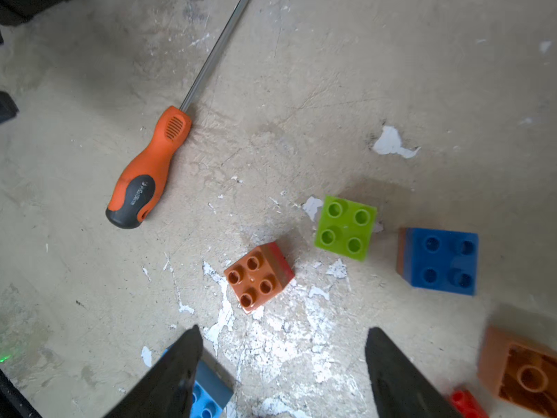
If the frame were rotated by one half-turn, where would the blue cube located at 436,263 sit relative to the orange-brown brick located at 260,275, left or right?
left
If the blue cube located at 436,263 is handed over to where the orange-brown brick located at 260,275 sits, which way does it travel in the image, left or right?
left
